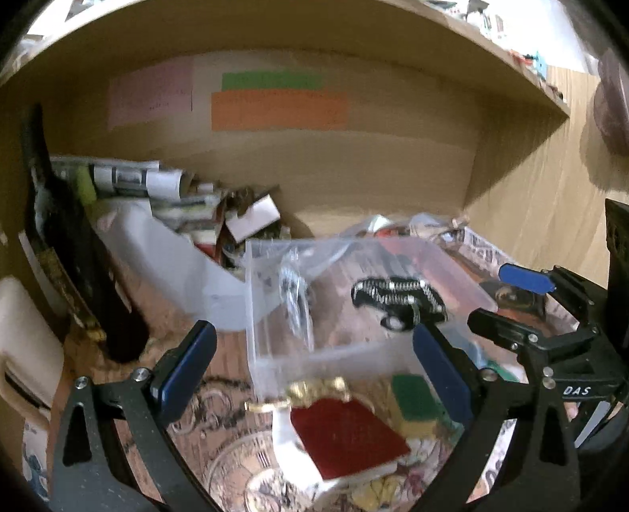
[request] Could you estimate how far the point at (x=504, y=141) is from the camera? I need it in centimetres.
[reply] 33.2
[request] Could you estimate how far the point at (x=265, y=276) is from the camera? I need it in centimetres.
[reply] 32.4
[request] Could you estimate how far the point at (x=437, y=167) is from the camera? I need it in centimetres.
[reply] 42.3
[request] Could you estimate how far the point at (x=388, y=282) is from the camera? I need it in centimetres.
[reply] 31.2
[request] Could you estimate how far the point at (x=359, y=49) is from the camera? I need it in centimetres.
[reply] 24.4
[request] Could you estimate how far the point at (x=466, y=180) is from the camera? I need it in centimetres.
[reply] 45.3
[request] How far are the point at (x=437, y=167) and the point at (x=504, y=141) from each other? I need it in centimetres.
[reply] 16.3
